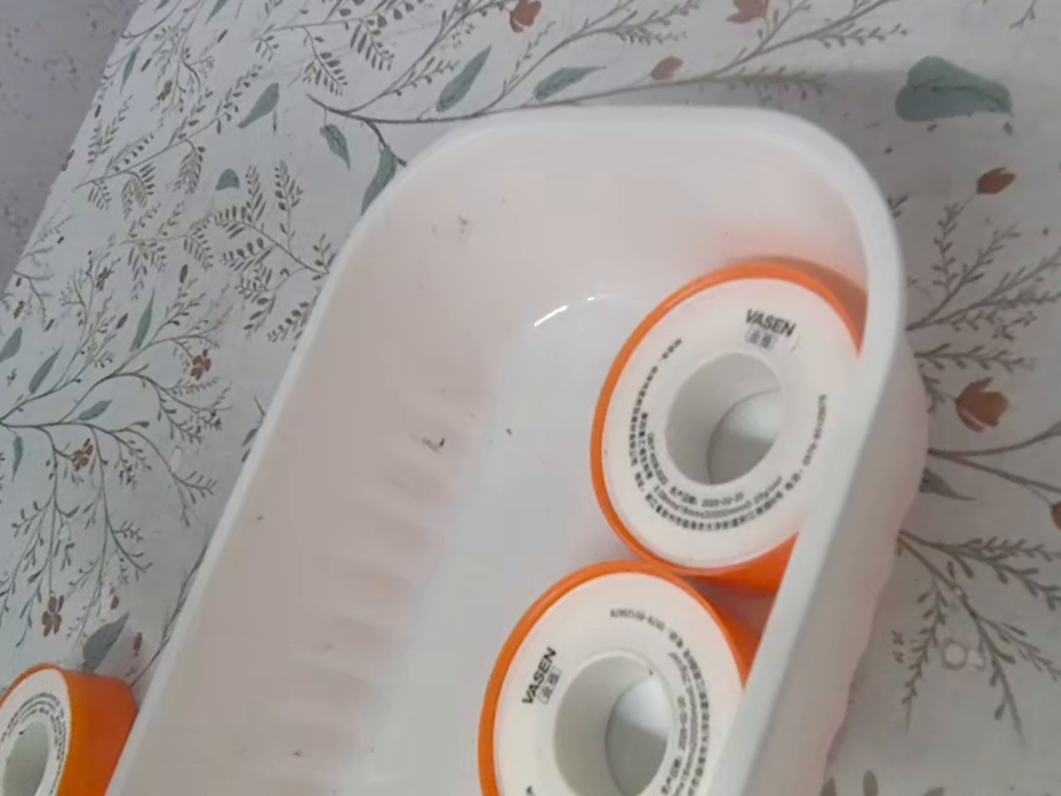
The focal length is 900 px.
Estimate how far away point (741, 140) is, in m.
0.19
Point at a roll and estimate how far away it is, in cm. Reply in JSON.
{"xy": [715, 411], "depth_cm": 22.5}
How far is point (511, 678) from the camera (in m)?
0.22
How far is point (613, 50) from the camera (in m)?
0.32
